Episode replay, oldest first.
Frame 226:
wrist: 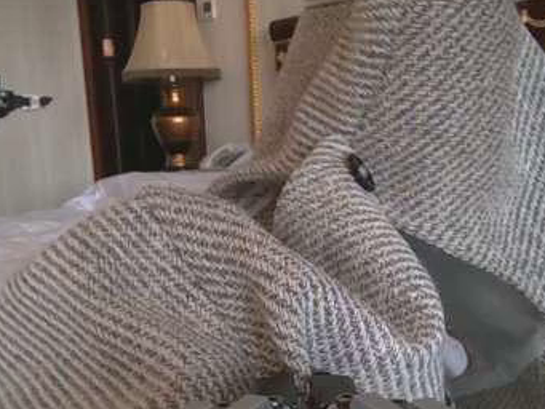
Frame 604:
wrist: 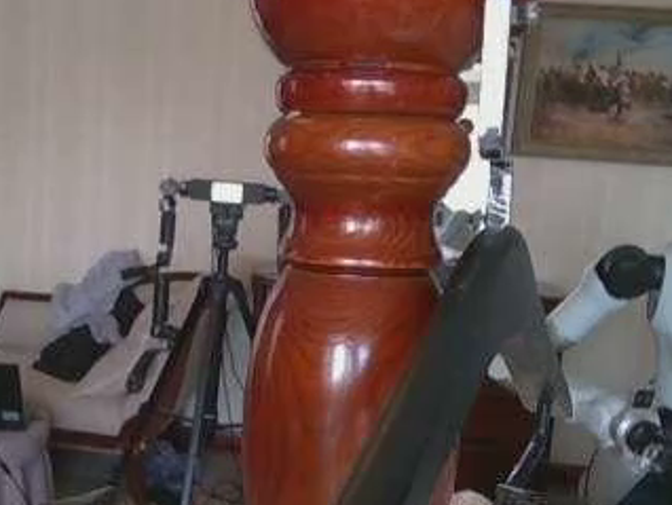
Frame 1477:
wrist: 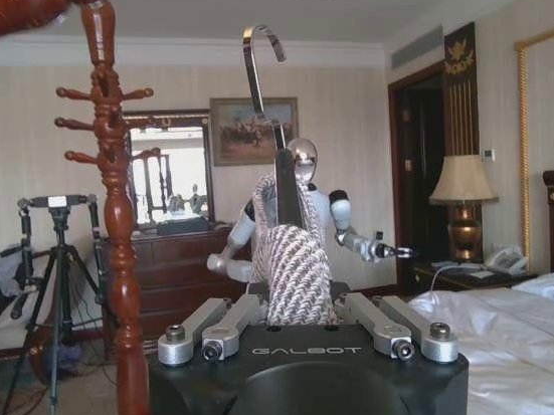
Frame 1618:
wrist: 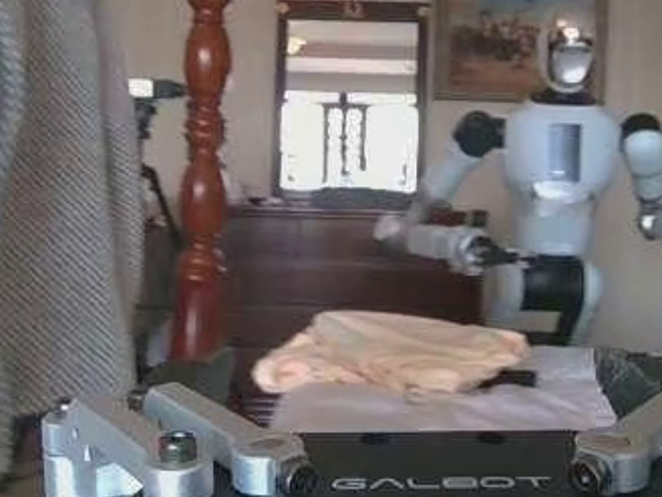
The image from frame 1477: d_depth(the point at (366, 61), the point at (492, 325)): 233 centimetres
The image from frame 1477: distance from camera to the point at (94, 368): 281 centimetres
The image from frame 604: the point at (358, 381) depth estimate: 28 centimetres
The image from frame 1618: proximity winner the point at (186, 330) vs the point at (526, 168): The point at (186, 330)
